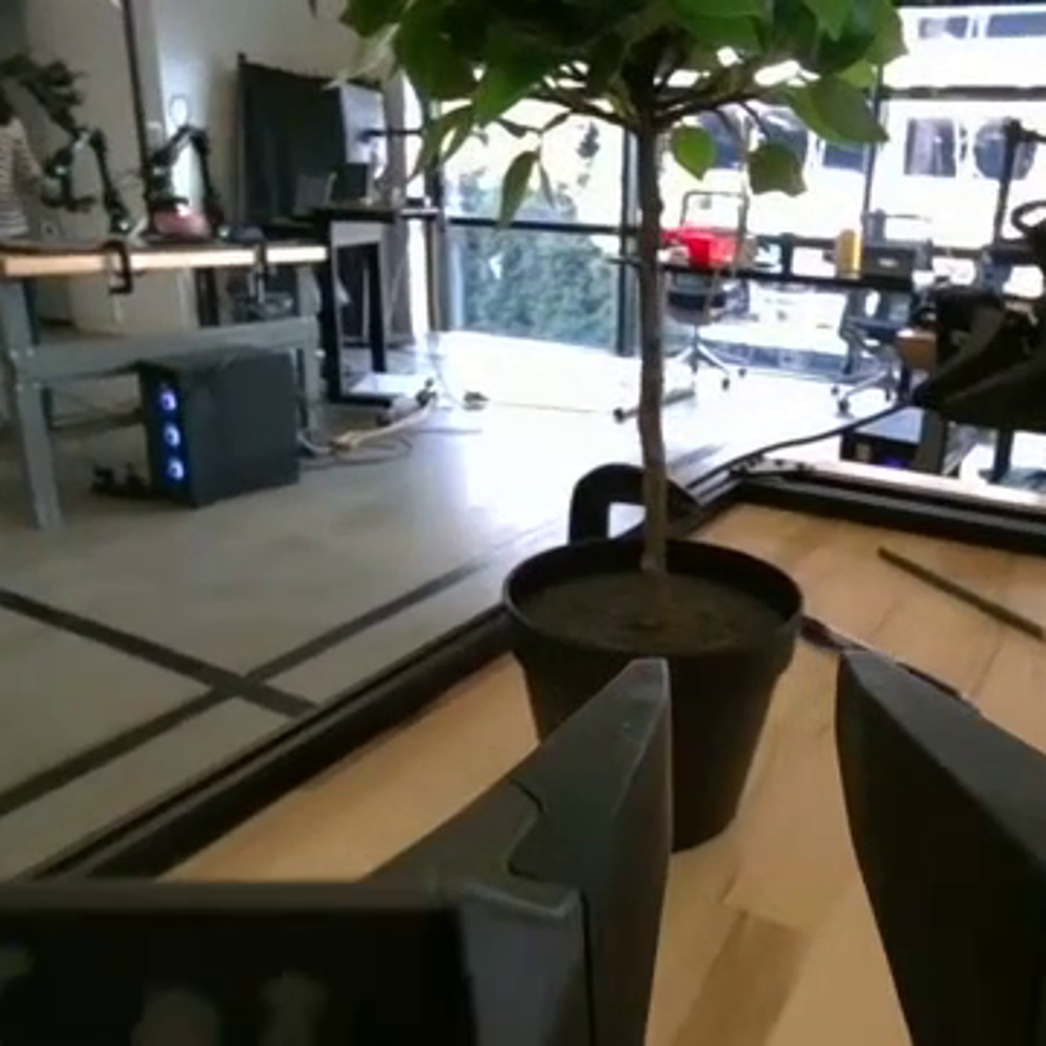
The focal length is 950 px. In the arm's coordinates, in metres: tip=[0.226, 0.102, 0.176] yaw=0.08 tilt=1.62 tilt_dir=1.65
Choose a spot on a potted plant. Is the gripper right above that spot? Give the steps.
Potted plant: at (585, 582)
Spot straight below the gripper: below the picture
Offset right in the picture ≈ -0.040 m
Offset up in the picture ≈ 0.295 m
Picture right, in the arm's axes = (cos(yaw), sin(yaw)) = (cos(0.08), sin(0.08)) = (0.997, 0.080)
Picture up, in the arm's axes = (-sin(yaw), cos(yaw)) = (-0.080, 0.997)
Move = offset right × picture right + offset up × picture up = -0.040 × (0.997, 0.080) + 0.295 × (-0.080, 0.997) = (-0.063, 0.291) m
Target = tip + move = (0.226, 0.102) + (-0.063, 0.291) = (0.163, 0.393) m
Length of the move = √((-0.063)² + 0.291²) = 0.298 m
Lined up (within 0.02 m)? 0.298 ≥ 0.02, so no
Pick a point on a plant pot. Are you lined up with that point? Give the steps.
Plant pot: at (573, 658)
Spot straight below the gripper: below the picture
Offset right in the picture ≈ -0.037 m
Offset up in the picture ≈ 0.212 m
Picture right, in the arm's axes = (cos(yaw), sin(yaw)) = (cos(0.08), sin(0.08)) = (0.997, 0.080)
Picture up, in the arm's axes = (-sin(yaw), cos(yaw)) = (-0.080, 0.997)
Move = offset right × picture right + offset up × picture up = -0.037 × (0.997, 0.080) + 0.212 × (-0.080, 0.997) = (-0.054, 0.208) m
Target = tip + move = (0.226, 0.102) + (-0.054, 0.208) = (0.172, 0.310) m
Length of the move = √((-0.054)² + 0.208²) = 0.215 m
Lined up (within 0.02 m)? 0.215 ≥ 0.02, so no
